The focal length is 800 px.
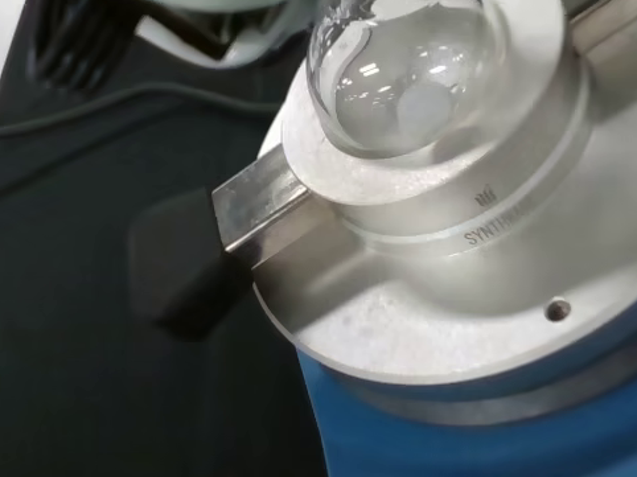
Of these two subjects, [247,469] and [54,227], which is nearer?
[247,469]

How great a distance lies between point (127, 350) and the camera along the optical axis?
1.247 ft

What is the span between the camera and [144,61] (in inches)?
19.81

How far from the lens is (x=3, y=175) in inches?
20.58

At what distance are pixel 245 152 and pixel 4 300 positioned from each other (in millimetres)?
163

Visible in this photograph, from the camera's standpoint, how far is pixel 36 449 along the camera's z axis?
1.240 feet

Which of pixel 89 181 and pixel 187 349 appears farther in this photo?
pixel 89 181

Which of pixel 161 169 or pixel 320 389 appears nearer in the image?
pixel 320 389

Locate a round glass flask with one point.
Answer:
[407, 58]

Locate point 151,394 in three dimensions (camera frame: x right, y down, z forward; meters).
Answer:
(-0.074, 0.069, 0.358)

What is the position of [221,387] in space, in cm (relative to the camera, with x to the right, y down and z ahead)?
(-4.1, 6.3, 34.0)

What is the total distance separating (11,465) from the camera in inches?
15.03

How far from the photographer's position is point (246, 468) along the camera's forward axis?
31.2cm

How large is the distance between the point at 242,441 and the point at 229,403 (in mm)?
19

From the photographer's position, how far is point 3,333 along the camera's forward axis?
437mm

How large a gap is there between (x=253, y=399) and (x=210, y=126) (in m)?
0.169

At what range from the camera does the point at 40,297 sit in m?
0.436

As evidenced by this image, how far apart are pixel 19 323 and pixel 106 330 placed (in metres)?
0.068
